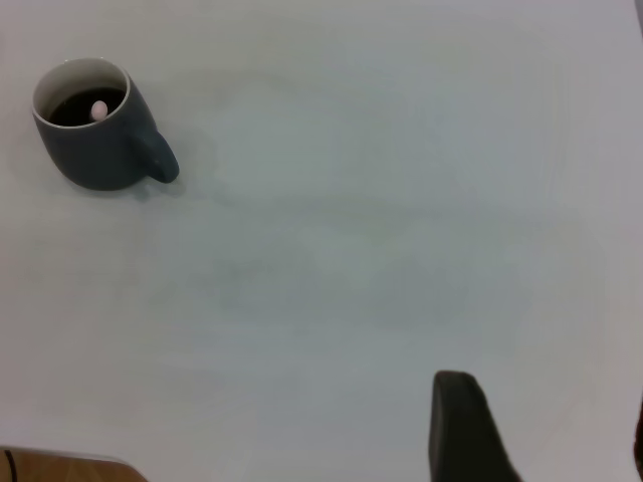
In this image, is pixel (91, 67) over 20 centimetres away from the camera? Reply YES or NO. YES.
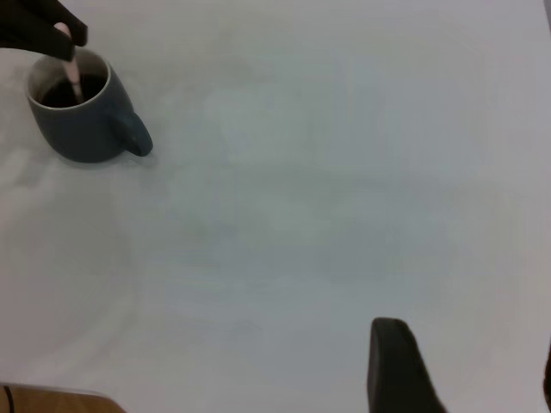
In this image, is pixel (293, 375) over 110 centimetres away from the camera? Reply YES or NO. NO.
